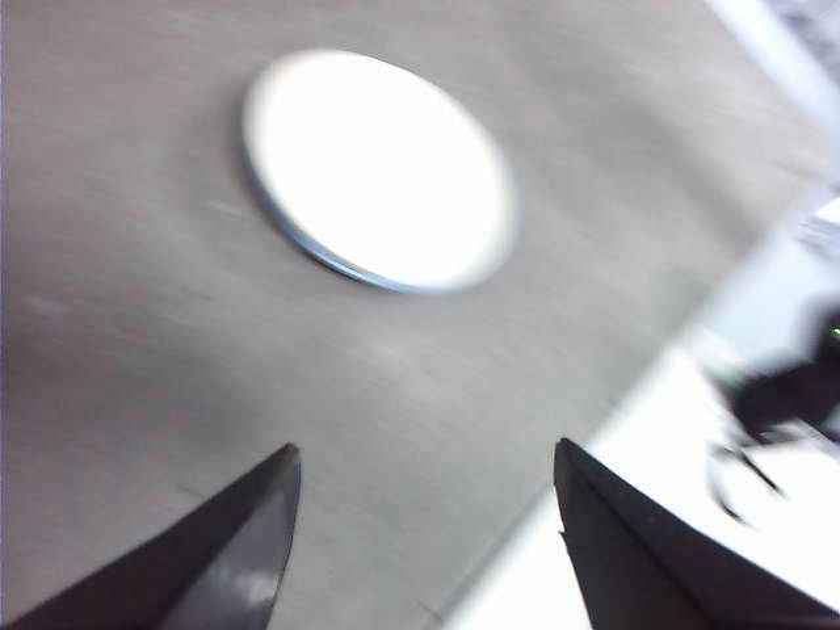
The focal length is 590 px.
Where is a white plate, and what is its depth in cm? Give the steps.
Pixel: (378, 171)
Edge pixels: (245, 107), (512, 240)
Size in the image = sqrt((512 - 245)^2 + (240 - 107)^2) = 298 px
Physical size ≈ 23.7 cm
Distance from the camera = focal length * physical size / size in the image = 590 * 23.7 / 298 = 46.9 cm
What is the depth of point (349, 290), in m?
0.426
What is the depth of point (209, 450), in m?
0.343
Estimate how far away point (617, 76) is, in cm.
68.0
